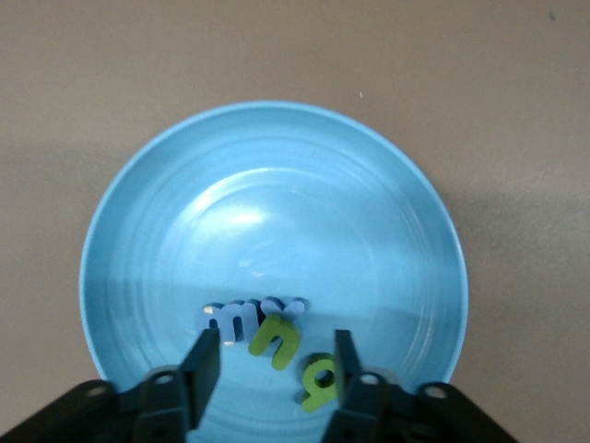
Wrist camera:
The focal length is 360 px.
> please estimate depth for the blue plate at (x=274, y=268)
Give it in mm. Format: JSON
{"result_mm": 200}
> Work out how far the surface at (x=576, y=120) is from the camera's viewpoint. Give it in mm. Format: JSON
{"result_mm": 191}
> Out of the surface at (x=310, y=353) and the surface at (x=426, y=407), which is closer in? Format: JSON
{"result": "surface at (x=426, y=407)"}
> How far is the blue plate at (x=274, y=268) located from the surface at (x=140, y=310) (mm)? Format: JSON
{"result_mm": 79}
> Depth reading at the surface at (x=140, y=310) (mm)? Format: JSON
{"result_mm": 200}
